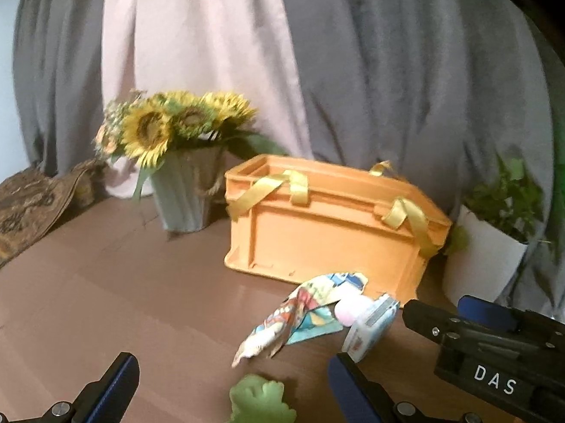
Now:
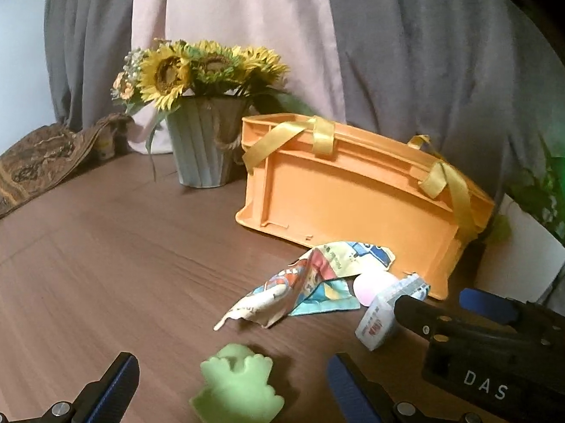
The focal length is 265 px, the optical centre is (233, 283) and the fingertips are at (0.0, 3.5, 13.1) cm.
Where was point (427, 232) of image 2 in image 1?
[393, 255]
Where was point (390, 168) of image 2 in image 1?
[356, 208]
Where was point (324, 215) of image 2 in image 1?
[303, 253]
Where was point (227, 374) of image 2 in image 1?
[252, 400]
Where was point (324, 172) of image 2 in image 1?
[300, 218]
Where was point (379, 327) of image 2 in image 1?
[360, 343]
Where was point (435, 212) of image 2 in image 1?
[398, 238]
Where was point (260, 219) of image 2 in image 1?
[247, 261]
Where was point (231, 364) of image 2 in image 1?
[253, 391]
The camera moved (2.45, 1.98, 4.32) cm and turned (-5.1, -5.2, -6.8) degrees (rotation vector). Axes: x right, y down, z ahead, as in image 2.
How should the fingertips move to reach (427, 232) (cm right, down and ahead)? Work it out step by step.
Same point in image 1: (393, 255)
Lens distortion: too large to triangulate
Depth by eye ≈ 21.7 cm
Right of the camera ≈ 20.1 cm
Down from the camera ≈ -5.4 cm
Offset = (right, down, depth) − fingertips = (20.1, -5.4, 21.7) − (0.0, 3.5, 13.1) = (20.1, -8.9, 8.6) cm
Between the fingers? no
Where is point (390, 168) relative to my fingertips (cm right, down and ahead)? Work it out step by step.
Same point in image 1: (356, 208)
Lens distortion: too large to triangulate
Depth by eye ≈ 19.9 cm
Right of the camera ≈ 14.7 cm
Down from the camera ≈ -10.8 cm
Offset = (right, down, depth) − fingertips = (14.7, -10.8, 19.9) − (0.0, 3.5, 13.1) = (14.7, -14.3, 6.8) cm
Between the fingers? no
